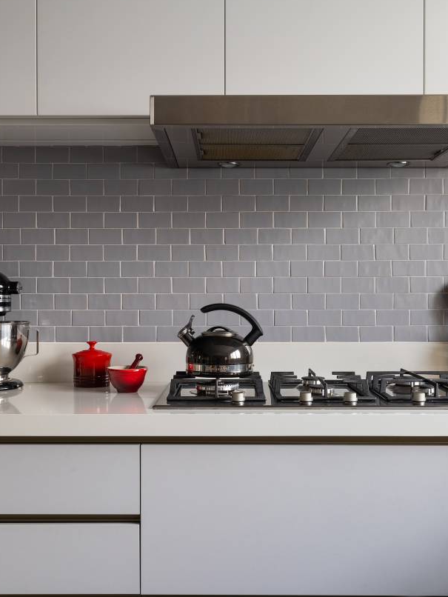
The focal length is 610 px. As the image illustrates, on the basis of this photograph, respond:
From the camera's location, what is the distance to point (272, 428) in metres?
1.49

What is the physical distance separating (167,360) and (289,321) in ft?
1.49

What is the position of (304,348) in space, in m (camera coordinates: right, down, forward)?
(0.29, 0.18, 2.14)

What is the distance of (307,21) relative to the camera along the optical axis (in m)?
1.80

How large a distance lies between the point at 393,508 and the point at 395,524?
0.14ft

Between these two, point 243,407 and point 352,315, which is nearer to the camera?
point 243,407

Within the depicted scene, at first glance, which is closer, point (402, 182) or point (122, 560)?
point (122, 560)

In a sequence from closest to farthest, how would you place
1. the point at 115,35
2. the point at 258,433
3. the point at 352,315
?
the point at 258,433 < the point at 115,35 < the point at 352,315

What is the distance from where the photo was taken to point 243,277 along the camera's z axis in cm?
218

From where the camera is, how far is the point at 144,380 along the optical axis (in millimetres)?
2123

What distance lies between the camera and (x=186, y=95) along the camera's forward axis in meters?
1.68

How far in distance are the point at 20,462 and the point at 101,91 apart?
1.07m

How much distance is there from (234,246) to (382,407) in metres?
0.86

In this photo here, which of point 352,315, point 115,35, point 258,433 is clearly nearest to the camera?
point 258,433

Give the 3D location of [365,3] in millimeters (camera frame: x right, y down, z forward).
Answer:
(414, -862, 1805)

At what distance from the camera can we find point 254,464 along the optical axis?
4.94 feet

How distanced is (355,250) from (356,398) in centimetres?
74

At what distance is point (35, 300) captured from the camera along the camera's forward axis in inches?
85.5

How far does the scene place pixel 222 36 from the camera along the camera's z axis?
181 cm

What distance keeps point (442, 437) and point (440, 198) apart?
101 centimetres

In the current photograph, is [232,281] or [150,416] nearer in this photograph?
[150,416]

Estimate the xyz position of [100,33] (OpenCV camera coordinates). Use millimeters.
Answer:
(-362, -775, 1810)

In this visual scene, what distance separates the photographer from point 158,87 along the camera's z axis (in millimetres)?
1808
